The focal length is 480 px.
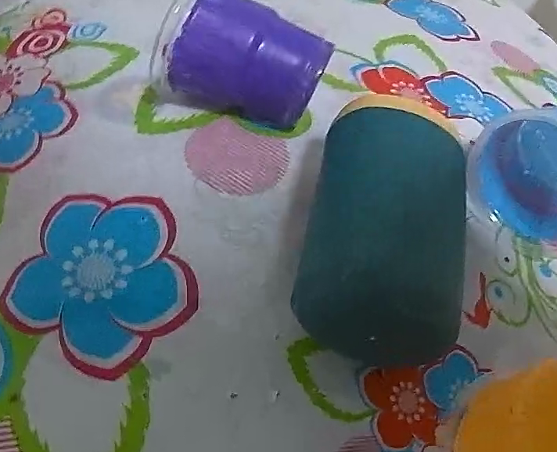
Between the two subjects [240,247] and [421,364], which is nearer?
[421,364]

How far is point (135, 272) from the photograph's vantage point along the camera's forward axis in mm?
200

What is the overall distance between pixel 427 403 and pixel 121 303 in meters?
0.134

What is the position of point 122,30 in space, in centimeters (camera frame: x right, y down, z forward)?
(-10.8, -15.0, 32.4)

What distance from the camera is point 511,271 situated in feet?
0.760

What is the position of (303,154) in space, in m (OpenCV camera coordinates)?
(0.014, -0.039, 0.257)

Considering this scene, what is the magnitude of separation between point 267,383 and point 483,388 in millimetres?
89

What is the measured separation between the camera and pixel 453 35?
38.6 cm

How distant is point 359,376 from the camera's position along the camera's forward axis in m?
0.185

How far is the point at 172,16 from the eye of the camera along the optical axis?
227mm

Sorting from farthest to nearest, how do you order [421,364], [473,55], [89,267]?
[473,55] > [89,267] > [421,364]

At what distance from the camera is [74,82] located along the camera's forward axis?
0.919 ft

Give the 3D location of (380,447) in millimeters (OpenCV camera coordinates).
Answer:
(41, 83, 168)

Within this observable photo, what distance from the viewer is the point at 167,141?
0.826ft

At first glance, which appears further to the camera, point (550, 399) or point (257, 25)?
point (257, 25)

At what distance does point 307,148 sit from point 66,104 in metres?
0.144

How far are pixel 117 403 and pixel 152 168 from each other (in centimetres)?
12.2

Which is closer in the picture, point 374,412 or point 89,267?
point 374,412

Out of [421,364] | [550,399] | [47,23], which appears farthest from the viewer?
[47,23]

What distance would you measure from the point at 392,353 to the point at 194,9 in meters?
0.182

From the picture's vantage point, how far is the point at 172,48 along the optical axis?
227 mm

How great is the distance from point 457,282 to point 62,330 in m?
0.158

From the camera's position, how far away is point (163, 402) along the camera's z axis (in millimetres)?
167
